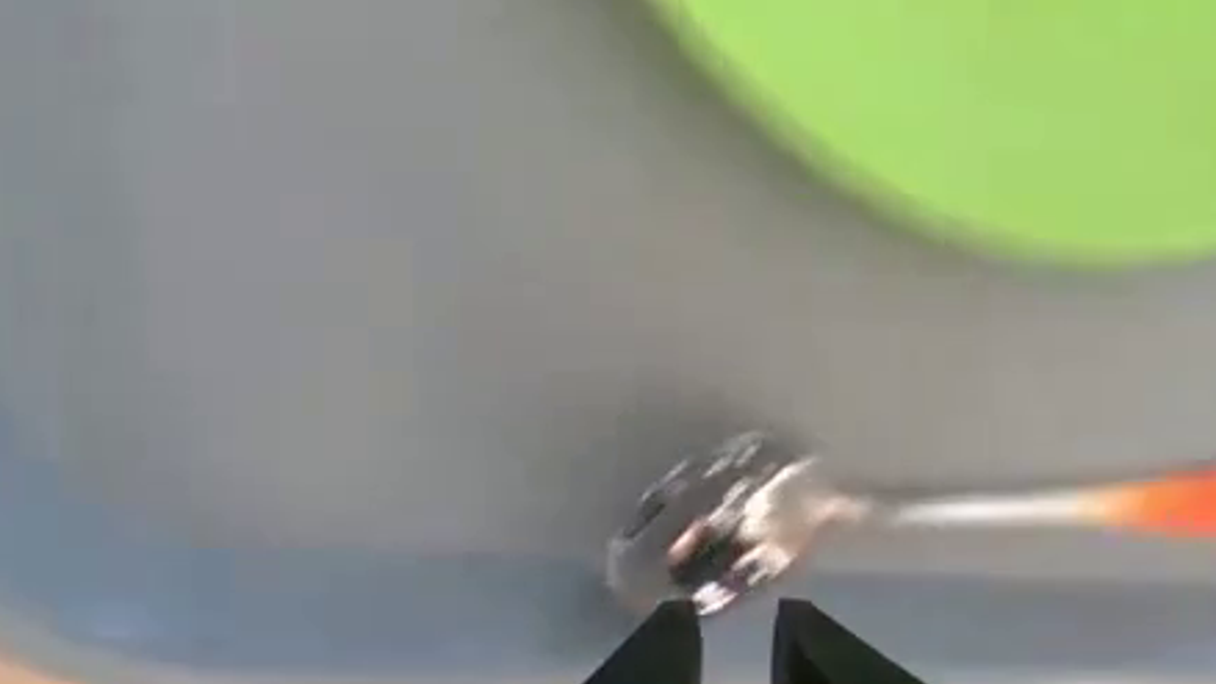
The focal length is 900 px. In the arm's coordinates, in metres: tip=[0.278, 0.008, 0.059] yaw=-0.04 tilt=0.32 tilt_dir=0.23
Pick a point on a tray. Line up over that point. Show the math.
Tray: pixel (281, 272)
Going straight down, the gripper lands at: (591, 493)
Gap right in the picture ≈ -0.051 m
Gap up in the picture ≈ 0.041 m
Picture right, in the arm's axes = (cos(yaw), sin(yaw)) = (cos(-0.04), sin(-0.04)) = (0.999, -0.040)
Picture up, in the arm's axes = (-sin(yaw), cos(yaw)) = (0.040, 0.999)
Move = gap right · picture right + gap up · picture up = -0.051 · (0.999, -0.040) + 0.041 · (0.040, 0.999) = (-0.049, 0.043) m
New position = tip + move = (0.278, 0.008) + (-0.049, 0.043) = (0.229, 0.051) m
Length of the move = √((-0.049)² + 0.043²) = 0.065 m
Lined up before moving (within 0.02 m)? 0.065 ≥ 0.02, so no
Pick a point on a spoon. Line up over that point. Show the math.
Spoon: pixel (740, 508)
Going straight down, the gripper lands at: (591, 493)
Gap right in the picture ≈ 0.027 m
Gap up in the picture ≈ -0.003 m
Picture right, in the arm's axes = (cos(yaw), sin(yaw)) = (cos(-0.04), sin(-0.04)) = (0.999, -0.040)
Picture up, in the arm's axes = (-sin(yaw), cos(yaw)) = (0.040, 0.999)
Move = gap right · picture right + gap up · picture up = 0.027 · (0.999, -0.040) + (-0.003) · (0.040, 0.999) = (0.027, -0.004) m
New position = tip + move = (0.278, 0.008) + (0.027, -0.004) = (0.305, 0.004) m
Length of the move = √(0.027² + (-0.004)²) = 0.027 m
Lined up before moving (within 0.02 m)? 0.027 ≥ 0.02, so no
